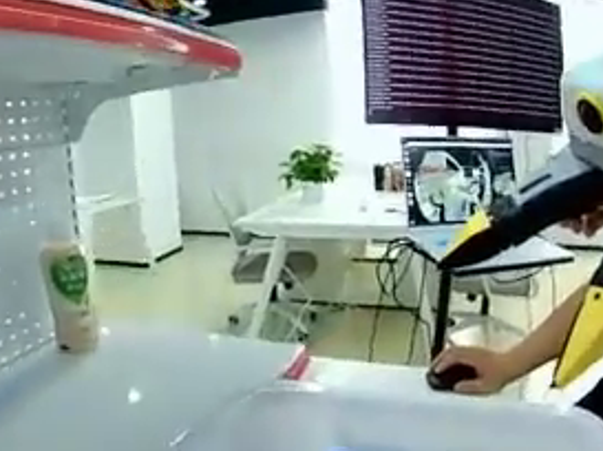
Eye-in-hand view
Is the separation between the counter shelf located at (85, 432) and the camera under 0.6 m? yes
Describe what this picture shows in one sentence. A bright room is seen from beside a white shelf holding a bottle, with a hand on a dark computer mouse, a black and yellow robot arm, and a table, screens and chairs behind.
Seen from the camera, which is farther off, point (314, 1) or the spot located at (464, 421)? point (314, 1)
Is the green label located at (69, 297) out past 0.32 m from the camera? yes
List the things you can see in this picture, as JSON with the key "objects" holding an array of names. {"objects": ["bottle", "shelf", "pegboard", "potted plant", "white table", "chair", "large screen", "laptop", "cables", "computer mouse", "hand", "robot arm"]}
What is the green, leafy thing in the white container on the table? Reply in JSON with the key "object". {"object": "potted plant"}
